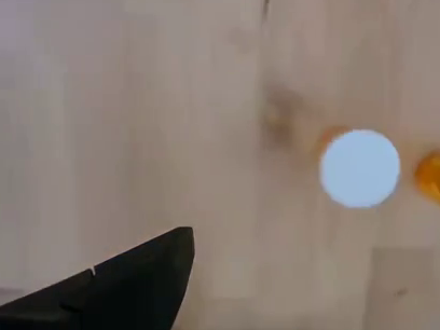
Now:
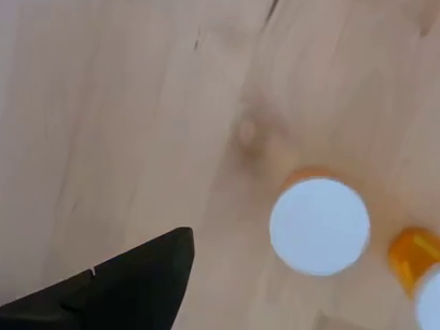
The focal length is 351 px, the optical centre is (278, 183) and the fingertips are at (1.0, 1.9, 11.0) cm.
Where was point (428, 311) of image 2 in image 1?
out of view
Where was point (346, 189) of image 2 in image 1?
[374, 134]
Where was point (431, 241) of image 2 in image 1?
out of view
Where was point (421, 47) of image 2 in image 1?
[398, 5]
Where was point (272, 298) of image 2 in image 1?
[330, 244]
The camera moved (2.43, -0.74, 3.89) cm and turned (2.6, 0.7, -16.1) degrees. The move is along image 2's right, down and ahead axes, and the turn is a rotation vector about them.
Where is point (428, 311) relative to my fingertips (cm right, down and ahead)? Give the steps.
In image 1: out of view, so can't triangulate
Depth by eye ~ 16.3 cm
Right of the camera = (x - centre x) * depth / focal length = (428 - 278) * 16.3 / 351 = 7.0 cm
Down from the camera = (y - centre y) * depth / focal length = (311 - 183) * 16.3 / 351 = 5.9 cm
Offset = (right, down, depth) - fingertips = (7.0, 5.9, 16.3) - (1.0, 1.9, 11.0) = (6.0, 4.0, 5.3) cm
Is that point where the fingertips would close? no
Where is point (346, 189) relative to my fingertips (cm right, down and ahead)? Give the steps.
In image 1: (374, 134)
Lens distortion: small
With the camera's turn undone = (374, 134) rotated by (-2.6, -0.7, 16.1) degrees = (377, 178)
Disparity in x = 377 - 346 = 31 px
Pixels from centre = 377 - 278 = 99 px
Depth = (focal length * move right - pixels from centre * move ahead) / disparity = (351 * 2.43 - 99 * 3.89) / 31 = (852.93 - 385.11) / 31 = 467.82 / 31 = 15.1 cm
Right of the camera = (x - centre x) * depth / focal length = (346 - 278) * 15.1 / 351 = 2.9 cm
Down from the camera = (y - centre y) * depth / focal length = (189 - 183) * 15.1 / 351 = 0.3 cm
Offset = (right, down, depth) - fingertips = (2.9, 0.3, 15.1) - (1.0, 1.9, 11.0) = (1.9, -1.6, 4.1) cm
Is that point where the fingertips would close? no
